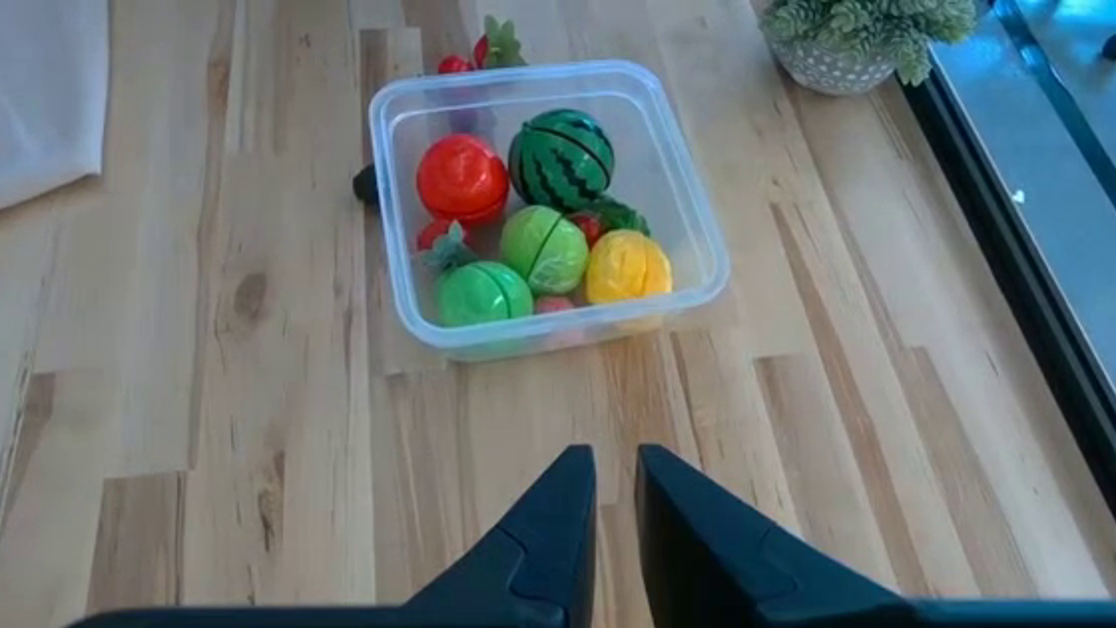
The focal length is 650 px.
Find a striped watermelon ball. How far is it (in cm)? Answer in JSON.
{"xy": [560, 154], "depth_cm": 38.0}
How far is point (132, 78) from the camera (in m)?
0.469
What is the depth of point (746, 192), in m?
0.467
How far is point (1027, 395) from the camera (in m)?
0.411
